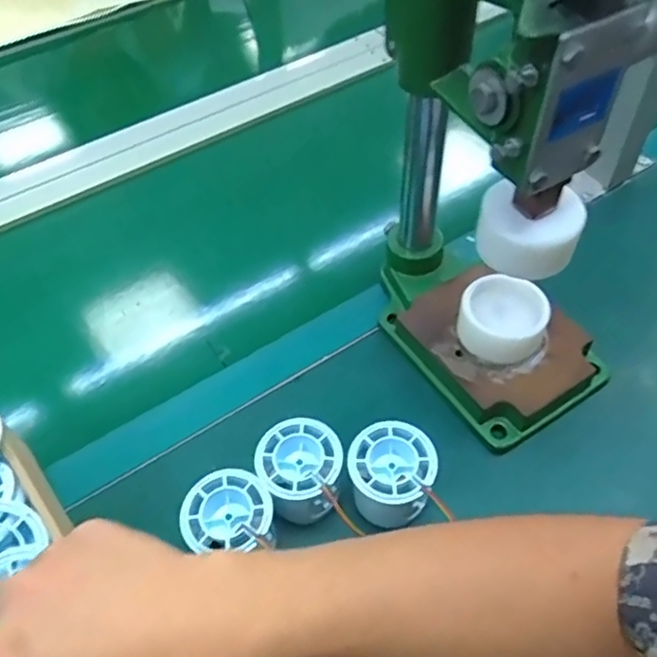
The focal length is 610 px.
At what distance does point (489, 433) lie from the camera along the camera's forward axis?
17.66 inches

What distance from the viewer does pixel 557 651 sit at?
273 millimetres

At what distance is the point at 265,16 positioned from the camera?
1.15 m

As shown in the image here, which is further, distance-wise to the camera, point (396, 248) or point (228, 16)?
point (228, 16)

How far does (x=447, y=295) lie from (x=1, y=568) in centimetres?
35.5

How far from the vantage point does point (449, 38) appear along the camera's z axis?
0.36 m

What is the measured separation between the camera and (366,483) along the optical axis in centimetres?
38.3

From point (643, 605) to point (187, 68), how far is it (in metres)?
1.34

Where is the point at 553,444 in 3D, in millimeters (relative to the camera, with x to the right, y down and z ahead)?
(180, 93, 489)

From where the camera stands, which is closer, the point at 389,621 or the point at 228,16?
the point at 389,621

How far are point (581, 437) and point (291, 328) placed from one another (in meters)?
0.26

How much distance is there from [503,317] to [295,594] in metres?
0.27

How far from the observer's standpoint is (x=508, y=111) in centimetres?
31.2

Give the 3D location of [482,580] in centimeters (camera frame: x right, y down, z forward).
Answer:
(6.8, 11.1, 26.9)

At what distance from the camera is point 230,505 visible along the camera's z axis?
0.39m

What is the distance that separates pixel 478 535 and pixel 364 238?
0.37 metres

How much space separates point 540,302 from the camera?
0.45 metres

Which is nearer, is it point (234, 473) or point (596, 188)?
point (234, 473)

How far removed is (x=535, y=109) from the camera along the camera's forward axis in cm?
29.9

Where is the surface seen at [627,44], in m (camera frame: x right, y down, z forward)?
(0.141, -0.134, 0.289)

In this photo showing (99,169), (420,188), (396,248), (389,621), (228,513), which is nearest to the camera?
(389,621)

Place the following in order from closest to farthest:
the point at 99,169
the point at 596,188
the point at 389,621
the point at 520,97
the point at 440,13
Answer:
the point at 389,621, the point at 520,97, the point at 440,13, the point at 596,188, the point at 99,169

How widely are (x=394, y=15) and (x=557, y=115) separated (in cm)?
14.1
